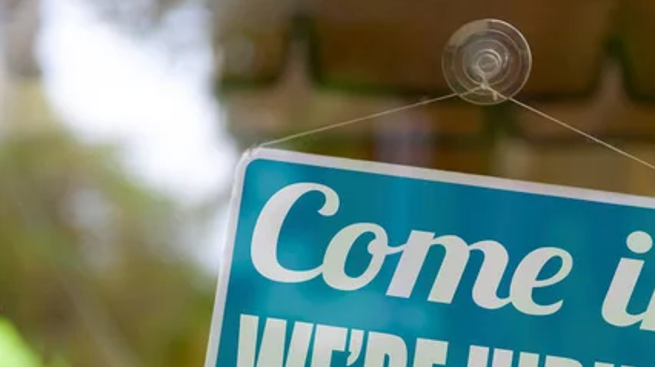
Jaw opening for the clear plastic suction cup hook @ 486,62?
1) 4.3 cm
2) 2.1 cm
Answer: 1)
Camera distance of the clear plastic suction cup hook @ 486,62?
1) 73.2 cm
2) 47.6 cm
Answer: 1)
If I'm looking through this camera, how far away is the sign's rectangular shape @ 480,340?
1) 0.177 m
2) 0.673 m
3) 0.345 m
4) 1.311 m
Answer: 2)
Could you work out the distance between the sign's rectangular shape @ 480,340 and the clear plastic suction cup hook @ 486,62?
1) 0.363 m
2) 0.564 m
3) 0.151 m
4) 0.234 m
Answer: 3)
